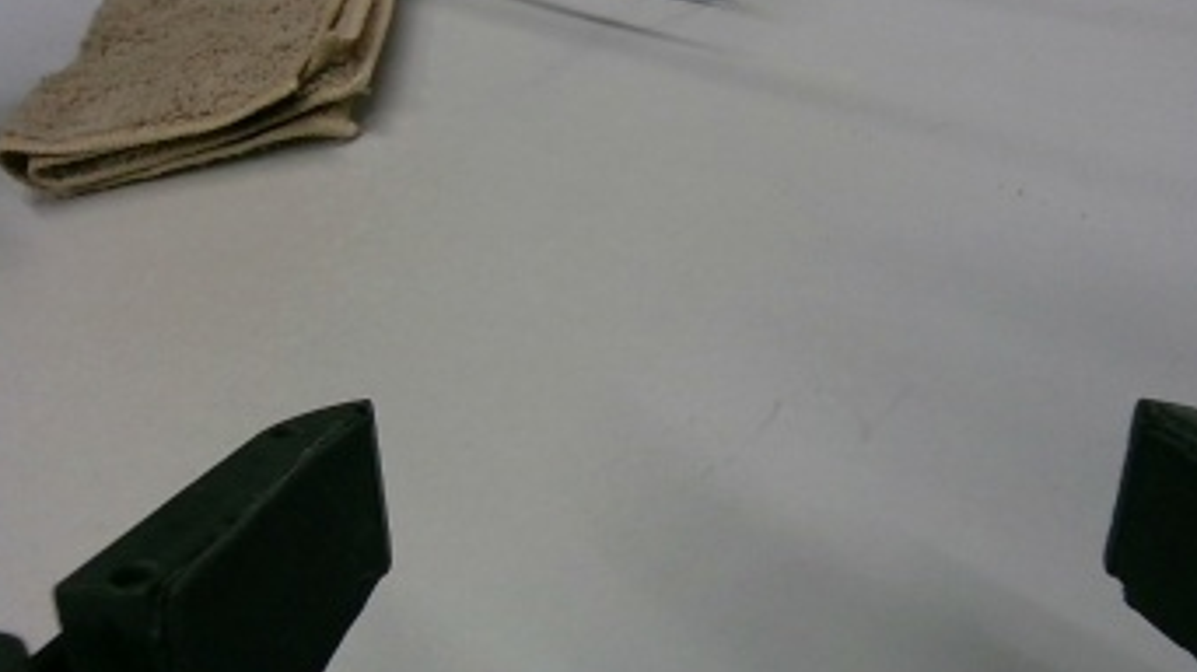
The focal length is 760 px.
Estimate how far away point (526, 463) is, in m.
0.159
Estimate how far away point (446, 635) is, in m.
0.140
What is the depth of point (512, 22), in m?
0.274
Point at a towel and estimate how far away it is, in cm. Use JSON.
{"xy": [215, 61], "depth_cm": 26.6}
